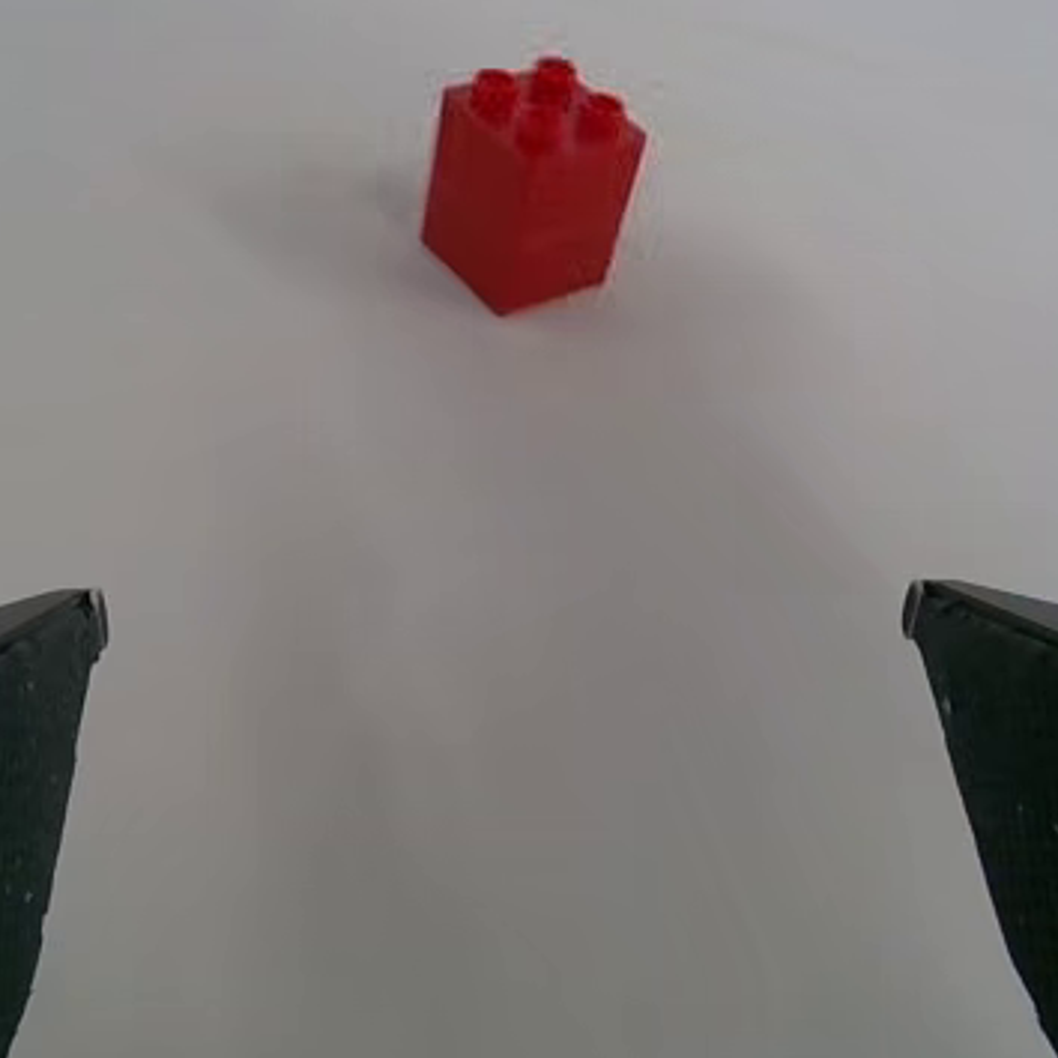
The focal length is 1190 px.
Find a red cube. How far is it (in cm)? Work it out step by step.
Position in the image: (533, 183)
Edge pixels: (508, 313), (555, 57)
Span in the image = √((555 - 508)² + (313 - 57)²) = 260 px
Actual span ≈ 5.2 cm
Depth = focal length · actual span / span in the image = 1190 · 5.2 / 260 = 23.8 cm
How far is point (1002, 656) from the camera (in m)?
0.088
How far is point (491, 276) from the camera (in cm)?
25.0
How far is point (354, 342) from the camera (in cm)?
23.8
